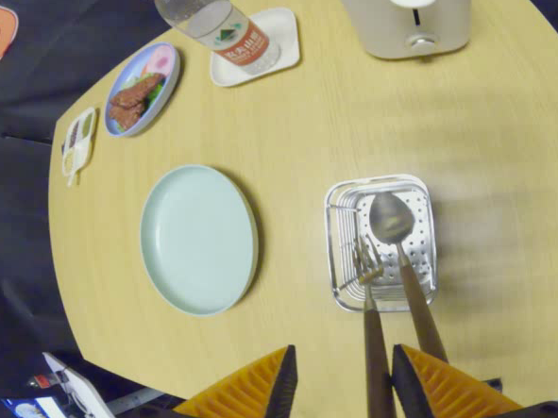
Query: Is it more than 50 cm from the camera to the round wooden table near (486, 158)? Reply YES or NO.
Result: NO.
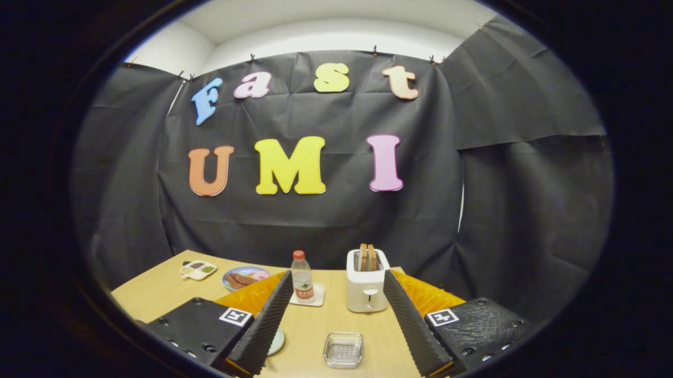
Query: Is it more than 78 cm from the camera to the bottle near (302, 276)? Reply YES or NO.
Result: NO.
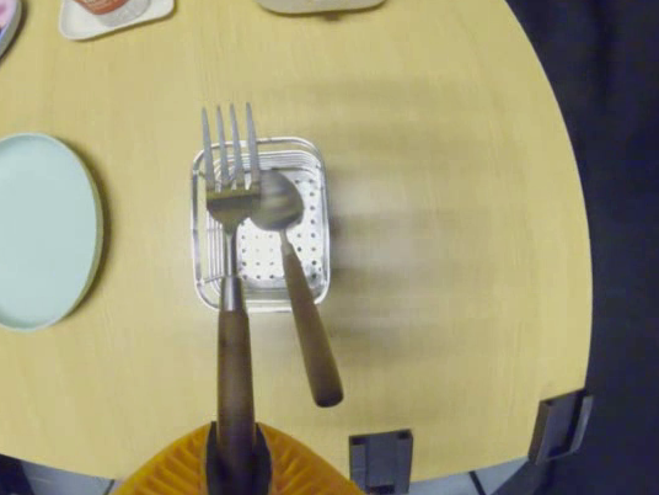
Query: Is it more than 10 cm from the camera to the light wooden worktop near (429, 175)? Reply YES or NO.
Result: YES.
